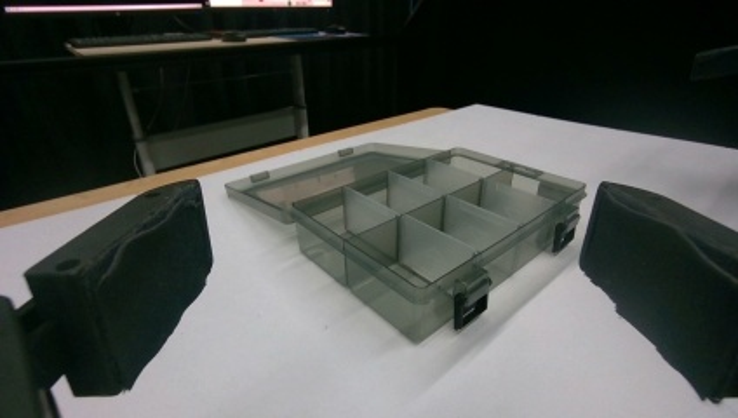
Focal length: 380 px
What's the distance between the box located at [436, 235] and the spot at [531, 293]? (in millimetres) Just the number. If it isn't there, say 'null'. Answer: 76
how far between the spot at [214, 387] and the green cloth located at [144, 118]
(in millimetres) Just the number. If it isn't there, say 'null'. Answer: null
